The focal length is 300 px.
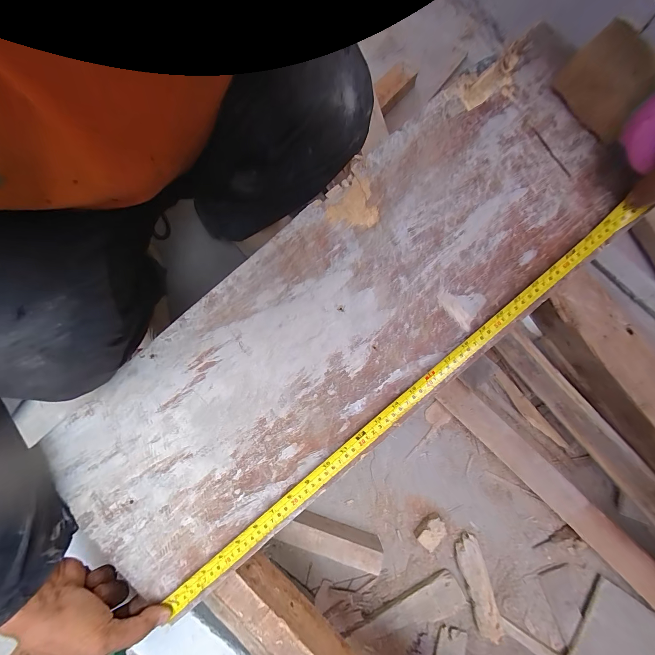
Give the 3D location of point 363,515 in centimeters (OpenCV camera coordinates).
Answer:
(7.0, 36.1, 57.3)

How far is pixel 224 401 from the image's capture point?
33.4 cm

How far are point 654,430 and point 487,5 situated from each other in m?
1.119

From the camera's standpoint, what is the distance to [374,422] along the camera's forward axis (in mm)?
333

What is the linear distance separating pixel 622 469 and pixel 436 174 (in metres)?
0.614

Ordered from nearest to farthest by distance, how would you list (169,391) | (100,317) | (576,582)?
(100,317) → (169,391) → (576,582)

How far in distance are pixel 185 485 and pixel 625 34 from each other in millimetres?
658

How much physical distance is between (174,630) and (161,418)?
0.277 m

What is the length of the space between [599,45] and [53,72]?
484mm

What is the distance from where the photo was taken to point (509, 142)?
34.1 centimetres

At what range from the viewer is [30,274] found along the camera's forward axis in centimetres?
23.2

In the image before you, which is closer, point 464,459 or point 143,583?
point 143,583

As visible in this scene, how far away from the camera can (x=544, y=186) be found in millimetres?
342

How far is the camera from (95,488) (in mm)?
332

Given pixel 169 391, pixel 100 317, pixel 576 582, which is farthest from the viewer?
pixel 576 582

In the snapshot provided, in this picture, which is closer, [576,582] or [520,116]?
[520,116]

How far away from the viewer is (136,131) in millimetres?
210

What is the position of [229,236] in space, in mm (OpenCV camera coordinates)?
(-204, -189, 619)

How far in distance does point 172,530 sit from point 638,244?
40.69 inches

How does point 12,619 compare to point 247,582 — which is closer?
point 12,619

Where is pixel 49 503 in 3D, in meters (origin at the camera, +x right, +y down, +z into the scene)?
(-0.289, 0.183, 0.310)

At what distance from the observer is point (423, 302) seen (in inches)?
13.27

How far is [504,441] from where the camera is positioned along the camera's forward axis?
55.4 centimetres
